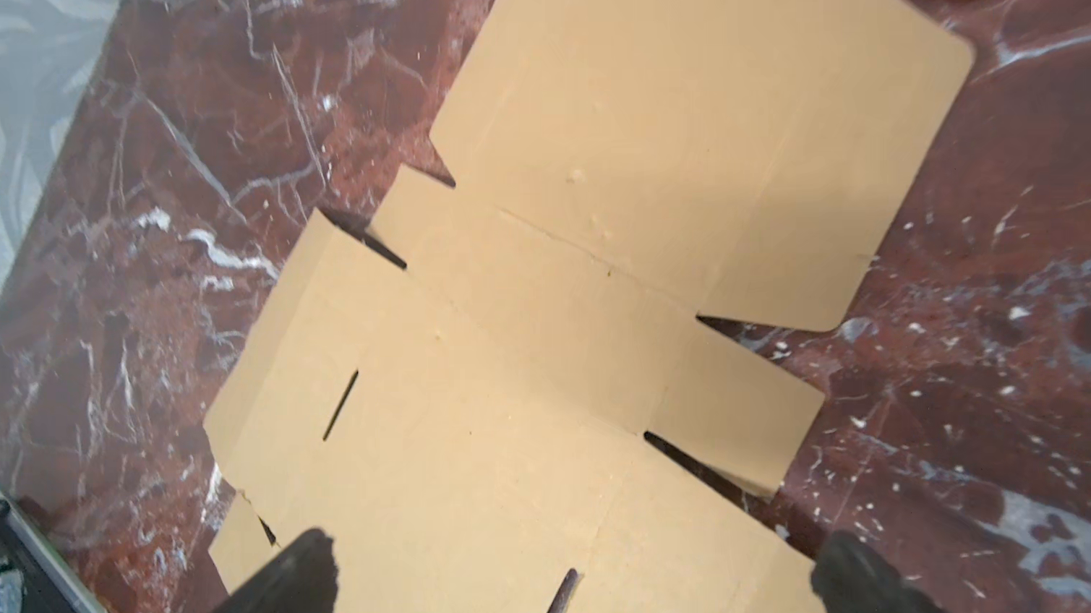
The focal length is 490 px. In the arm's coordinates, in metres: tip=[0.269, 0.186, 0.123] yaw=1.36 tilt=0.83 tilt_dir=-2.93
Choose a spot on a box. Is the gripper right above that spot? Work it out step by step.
Box: at (607, 286)
Where the gripper would land: (685, 488)
Gap right in the picture ≈ -0.032 m
Gap up in the picture ≈ 0.079 m
Picture right, in the arm's axes = (cos(yaw), sin(yaw)) = (cos(1.36), sin(1.36)) = (0.209, 0.978)
Picture up, in the arm's axes = (-sin(yaw), cos(yaw)) = (-0.978, 0.209)
Move = gap right × picture right + gap up × picture up = -0.032 × (0.209, 0.978) + 0.079 × (-0.978, 0.209) = (-0.084, -0.015) m
New position = tip + move = (0.269, 0.186) + (-0.084, -0.015) = (0.185, 0.171) m
Distance to move = √((-0.084)² + (-0.015)²) = 0.085 m
Lined up (within 0.02 m)? 0.085 ≥ 0.02, so no
